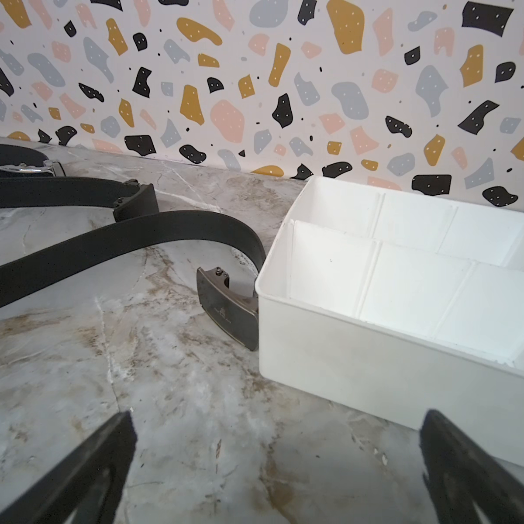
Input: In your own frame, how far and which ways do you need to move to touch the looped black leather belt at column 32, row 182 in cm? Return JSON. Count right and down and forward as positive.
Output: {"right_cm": -29.6, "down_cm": -0.9, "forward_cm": 28.7}
